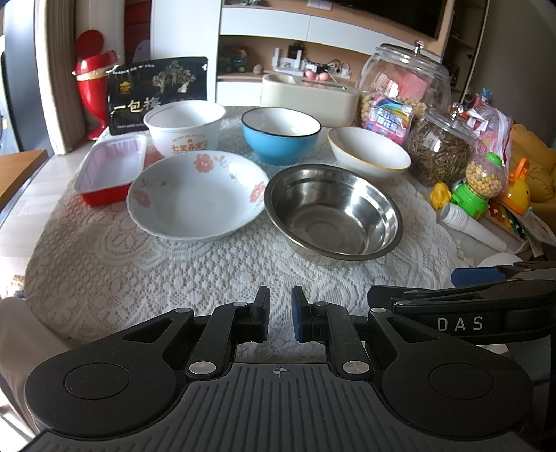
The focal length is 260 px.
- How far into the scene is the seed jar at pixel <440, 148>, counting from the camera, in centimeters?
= 41.6
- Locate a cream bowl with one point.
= <368, 151>
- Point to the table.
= <64, 255>
